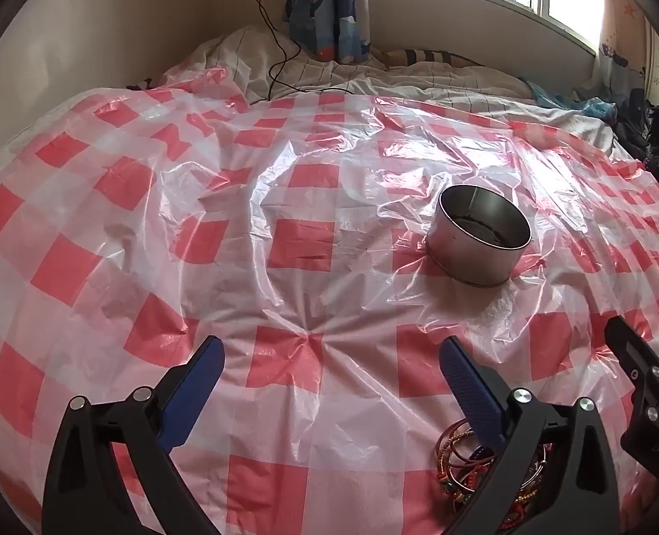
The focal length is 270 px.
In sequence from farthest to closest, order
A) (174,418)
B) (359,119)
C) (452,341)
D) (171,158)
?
(359,119)
(171,158)
(452,341)
(174,418)

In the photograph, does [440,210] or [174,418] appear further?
[440,210]

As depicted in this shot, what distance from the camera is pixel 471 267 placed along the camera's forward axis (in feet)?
0.671

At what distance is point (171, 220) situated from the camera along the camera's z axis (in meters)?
0.232

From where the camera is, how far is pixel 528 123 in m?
0.425

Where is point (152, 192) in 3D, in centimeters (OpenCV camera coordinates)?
(-17.5, -7.4, 21.6)

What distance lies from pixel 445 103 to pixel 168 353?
2.369 feet

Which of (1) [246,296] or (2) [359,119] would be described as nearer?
(1) [246,296]

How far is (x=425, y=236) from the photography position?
25.6cm

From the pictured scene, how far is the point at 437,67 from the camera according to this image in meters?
0.650

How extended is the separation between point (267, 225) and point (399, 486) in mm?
240

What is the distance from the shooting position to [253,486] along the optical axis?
116mm

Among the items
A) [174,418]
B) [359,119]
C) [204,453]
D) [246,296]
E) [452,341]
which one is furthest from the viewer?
[359,119]

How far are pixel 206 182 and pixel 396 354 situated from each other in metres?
0.287

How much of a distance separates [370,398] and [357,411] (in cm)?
1.3

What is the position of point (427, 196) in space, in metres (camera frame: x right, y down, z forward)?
(0.117, -0.083, 0.296)

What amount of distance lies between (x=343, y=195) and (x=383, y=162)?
109 millimetres

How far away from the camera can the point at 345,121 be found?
43.4cm

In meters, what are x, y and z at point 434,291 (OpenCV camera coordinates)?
(0.088, 0.020, 0.212)

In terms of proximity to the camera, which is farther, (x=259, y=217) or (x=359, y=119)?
(x=359, y=119)

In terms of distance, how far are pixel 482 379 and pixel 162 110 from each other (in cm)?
46.1

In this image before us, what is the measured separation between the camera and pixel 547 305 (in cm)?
17.7

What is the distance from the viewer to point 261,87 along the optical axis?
55.6cm
